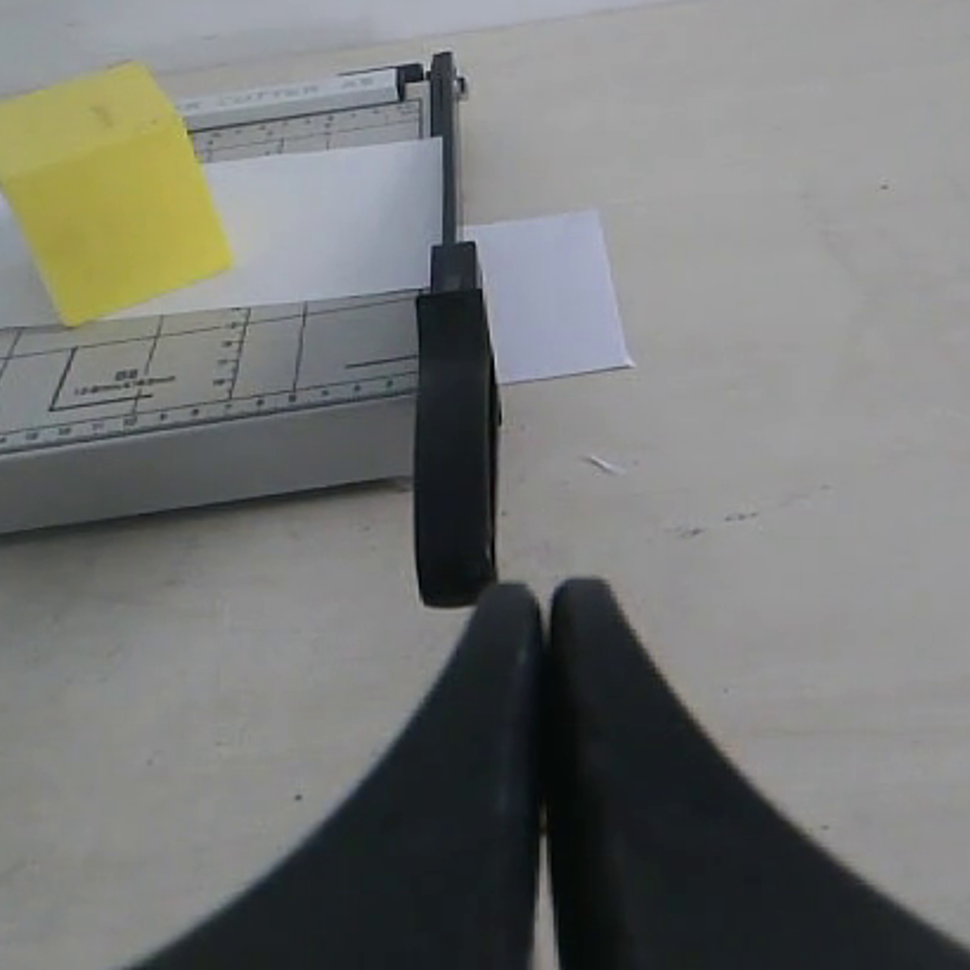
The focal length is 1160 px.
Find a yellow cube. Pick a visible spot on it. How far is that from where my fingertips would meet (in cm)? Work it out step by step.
Where the fingertips would meet: pixel (543, 662), depth ≈ 12.0 cm
Yellow cube: pixel (93, 159), depth ≈ 38.1 cm
Forward = object depth − fingertip depth = 38.1 − 12.0 = 26.1 cm
Right of the fingertips ≈ -14.7 cm
Down from the fingertips ≈ -9.5 cm
Total distance = √(forward² + right² + down²) = √(26.1² + (-14.7)² + (-9.5)²) = 31.4 cm
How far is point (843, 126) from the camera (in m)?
0.522
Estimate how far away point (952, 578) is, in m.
0.322
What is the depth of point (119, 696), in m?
0.327
